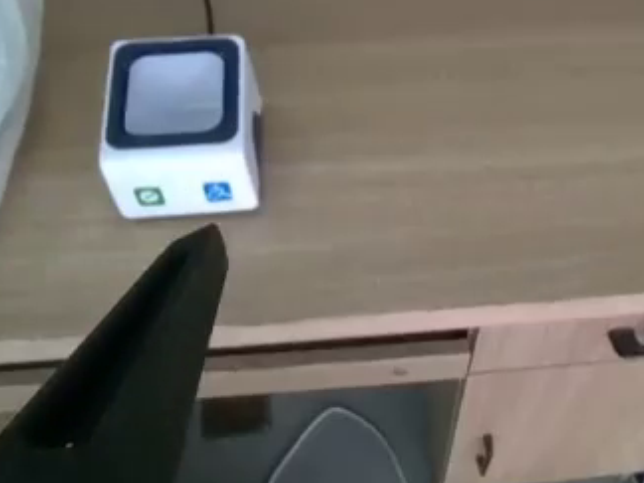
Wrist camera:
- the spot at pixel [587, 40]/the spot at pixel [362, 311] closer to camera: spot at pixel [362, 311]
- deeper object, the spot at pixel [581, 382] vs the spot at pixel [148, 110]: spot at pixel [581, 382]
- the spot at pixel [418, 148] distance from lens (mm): 507
